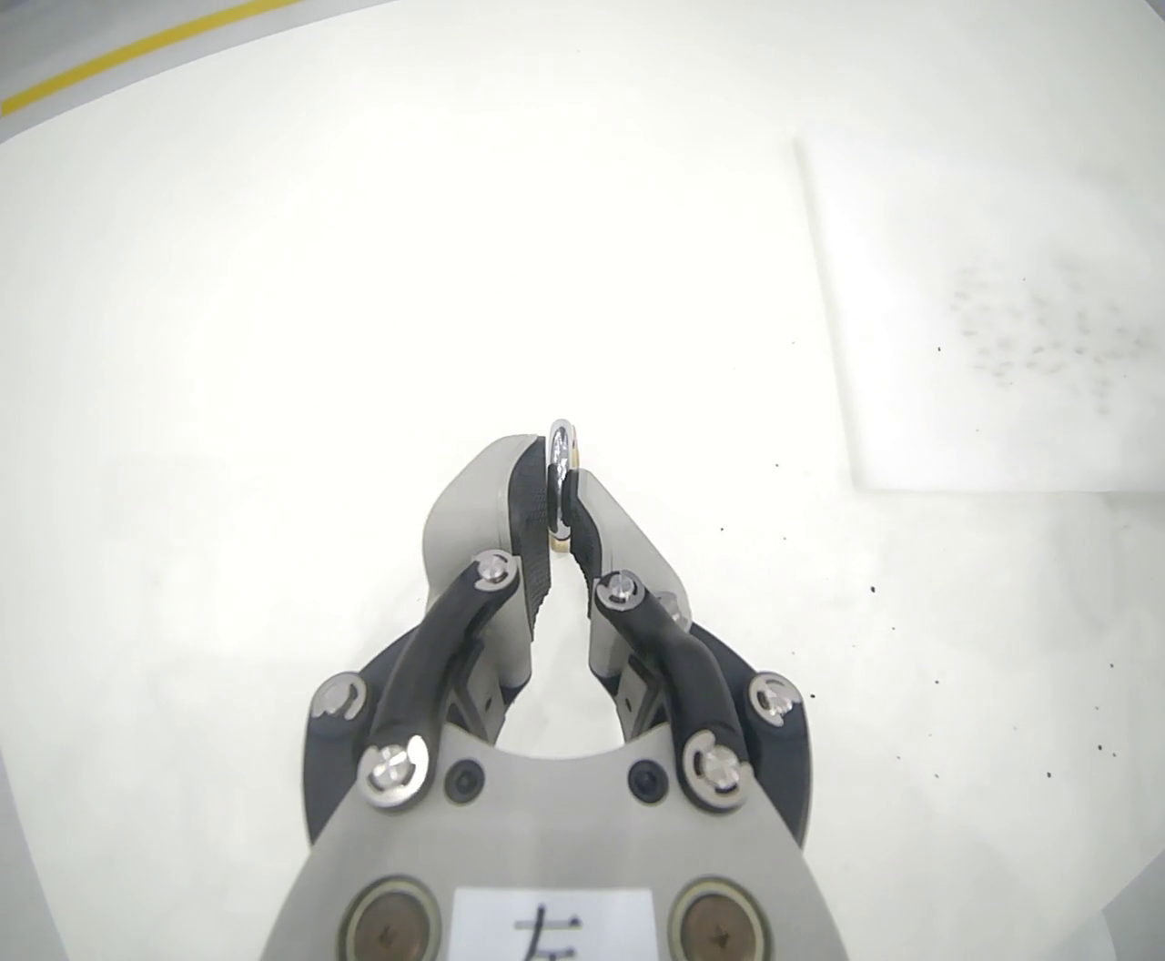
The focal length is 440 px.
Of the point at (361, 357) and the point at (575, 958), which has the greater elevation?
point at (575, 958)
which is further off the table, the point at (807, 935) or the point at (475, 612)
point at (807, 935)
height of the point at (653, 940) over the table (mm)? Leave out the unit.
130
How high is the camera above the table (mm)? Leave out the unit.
183
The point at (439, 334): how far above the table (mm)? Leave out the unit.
0
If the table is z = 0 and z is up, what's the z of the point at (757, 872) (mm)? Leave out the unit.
126
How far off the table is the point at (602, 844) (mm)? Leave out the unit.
123
